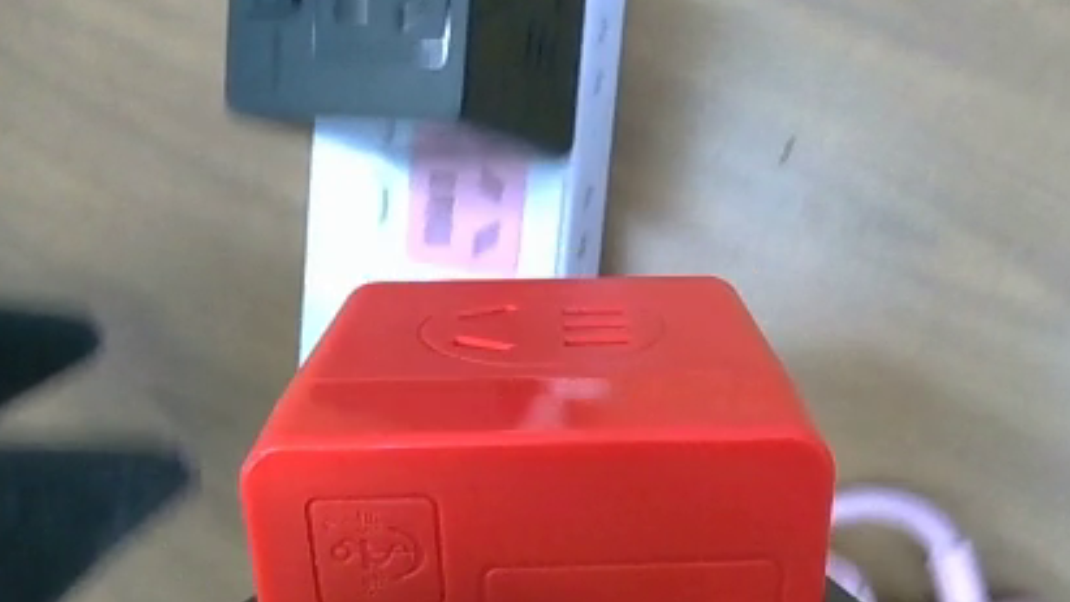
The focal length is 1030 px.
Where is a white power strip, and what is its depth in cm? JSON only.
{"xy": [607, 50], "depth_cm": 27.1}
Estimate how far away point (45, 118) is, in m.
0.354
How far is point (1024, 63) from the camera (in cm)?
24.7
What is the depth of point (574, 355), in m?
0.120
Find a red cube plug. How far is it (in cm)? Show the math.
Position in the image: (535, 572)
Endpoints: (259, 590), (824, 571)
Span in pixels = √((824 − 259)² + (590 − 571)²) = 565 px
Actual span ≈ 5.8 cm
Depth = focal length × actual span / span in pixels = 1030 × 5.8 / 565 = 10.6 cm
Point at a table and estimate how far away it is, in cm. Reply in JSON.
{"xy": [1055, 129], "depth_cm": 24.6}
